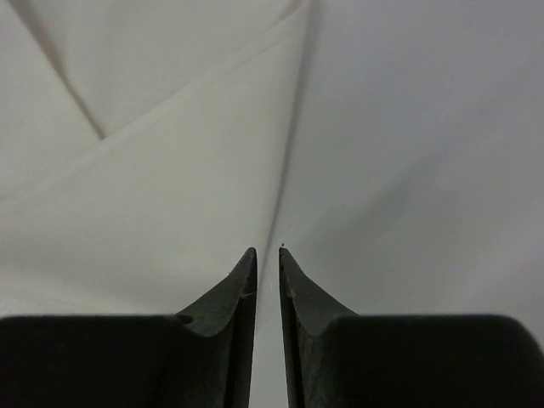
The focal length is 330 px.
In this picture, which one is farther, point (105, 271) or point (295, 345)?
point (105, 271)

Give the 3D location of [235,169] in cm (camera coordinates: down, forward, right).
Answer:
(-2.2, 20.8, -2.2)

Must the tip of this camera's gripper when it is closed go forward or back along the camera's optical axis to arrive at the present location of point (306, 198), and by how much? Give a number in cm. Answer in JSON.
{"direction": "forward", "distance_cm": 6.0}

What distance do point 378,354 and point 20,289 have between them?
0.850 ft

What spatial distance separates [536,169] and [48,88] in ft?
1.015

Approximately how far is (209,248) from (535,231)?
209mm

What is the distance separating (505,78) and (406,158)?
76 millimetres

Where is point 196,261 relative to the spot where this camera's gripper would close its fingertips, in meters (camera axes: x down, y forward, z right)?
(0.016, 0.065, -0.045)

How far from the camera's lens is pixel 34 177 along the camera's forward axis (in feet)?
0.687

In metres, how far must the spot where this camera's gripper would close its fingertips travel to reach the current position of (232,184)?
0.072

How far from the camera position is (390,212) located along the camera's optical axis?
0.688ft

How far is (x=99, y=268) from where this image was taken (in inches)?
8.47

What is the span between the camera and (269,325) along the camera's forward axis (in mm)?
218

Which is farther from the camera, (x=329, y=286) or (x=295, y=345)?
(x=329, y=286)

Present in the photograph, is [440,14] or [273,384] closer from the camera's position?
[440,14]

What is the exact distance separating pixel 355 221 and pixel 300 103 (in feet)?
0.266

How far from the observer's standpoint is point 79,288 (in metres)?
0.217

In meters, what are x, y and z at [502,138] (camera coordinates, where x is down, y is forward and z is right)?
(-0.041, 0.205, 0.145)

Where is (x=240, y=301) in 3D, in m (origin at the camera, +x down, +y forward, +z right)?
(0.025, 0.087, -0.008)

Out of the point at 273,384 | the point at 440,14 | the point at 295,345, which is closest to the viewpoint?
the point at 295,345

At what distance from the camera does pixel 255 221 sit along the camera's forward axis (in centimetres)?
21.1

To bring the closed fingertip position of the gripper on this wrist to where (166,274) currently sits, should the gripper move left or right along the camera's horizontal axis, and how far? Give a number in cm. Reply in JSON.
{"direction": "left", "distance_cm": 6.6}

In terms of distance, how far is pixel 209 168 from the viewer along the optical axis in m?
0.208

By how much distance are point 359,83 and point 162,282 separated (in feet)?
0.580

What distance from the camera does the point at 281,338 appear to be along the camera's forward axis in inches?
8.63

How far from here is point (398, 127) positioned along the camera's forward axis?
0.204 meters

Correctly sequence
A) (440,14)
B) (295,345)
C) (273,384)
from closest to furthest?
(295,345) < (440,14) < (273,384)
